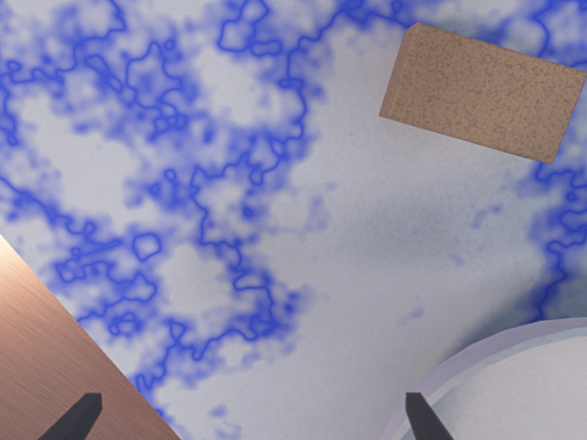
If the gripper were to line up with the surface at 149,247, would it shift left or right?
Left.
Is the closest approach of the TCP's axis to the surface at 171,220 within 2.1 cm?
No.
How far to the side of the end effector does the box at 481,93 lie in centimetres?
7.4 cm to the right.
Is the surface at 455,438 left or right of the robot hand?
Right.
